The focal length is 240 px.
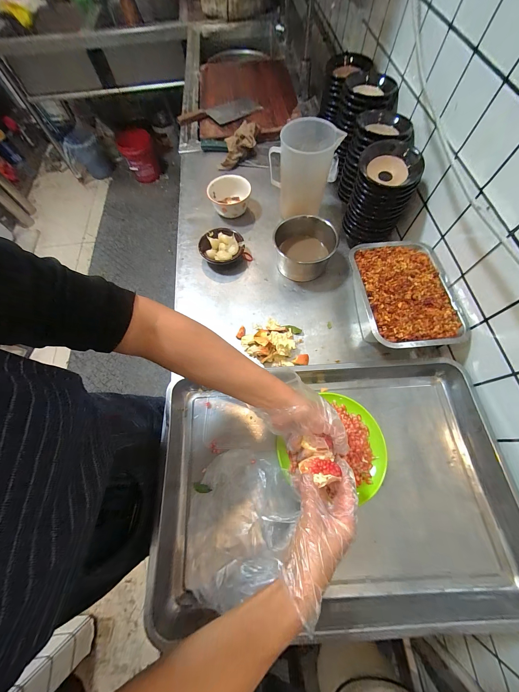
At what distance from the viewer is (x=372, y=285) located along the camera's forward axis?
494mm

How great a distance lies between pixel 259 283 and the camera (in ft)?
2.09

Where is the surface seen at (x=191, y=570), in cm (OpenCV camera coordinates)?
(-10.2, 33.5, 35.8)

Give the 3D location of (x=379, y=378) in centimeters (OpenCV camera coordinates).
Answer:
(25.5, 6.9, 50.6)

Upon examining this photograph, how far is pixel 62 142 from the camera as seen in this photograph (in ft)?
5.49

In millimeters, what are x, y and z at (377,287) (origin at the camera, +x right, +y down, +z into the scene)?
(242, -120, 491)

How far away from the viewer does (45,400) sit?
216mm

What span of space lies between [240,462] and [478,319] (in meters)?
0.53

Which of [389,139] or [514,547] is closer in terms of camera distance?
[514,547]

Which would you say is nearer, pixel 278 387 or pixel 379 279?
pixel 278 387

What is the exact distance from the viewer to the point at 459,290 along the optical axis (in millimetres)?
482

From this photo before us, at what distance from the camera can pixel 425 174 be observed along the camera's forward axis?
1.771 feet

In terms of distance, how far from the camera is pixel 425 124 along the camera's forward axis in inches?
20.25

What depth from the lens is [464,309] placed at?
47.0 centimetres

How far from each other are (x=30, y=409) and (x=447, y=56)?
83.4cm

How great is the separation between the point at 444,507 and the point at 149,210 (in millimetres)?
2351

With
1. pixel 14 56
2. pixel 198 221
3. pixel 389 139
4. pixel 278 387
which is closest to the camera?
pixel 278 387

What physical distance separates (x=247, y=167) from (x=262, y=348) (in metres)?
0.69

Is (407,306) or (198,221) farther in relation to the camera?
(198,221)

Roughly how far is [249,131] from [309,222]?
1.683 feet

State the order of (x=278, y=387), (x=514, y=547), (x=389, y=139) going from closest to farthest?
(x=278, y=387) → (x=514, y=547) → (x=389, y=139)

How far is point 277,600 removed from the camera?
25.3 centimetres

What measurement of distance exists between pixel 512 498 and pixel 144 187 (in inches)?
101.84
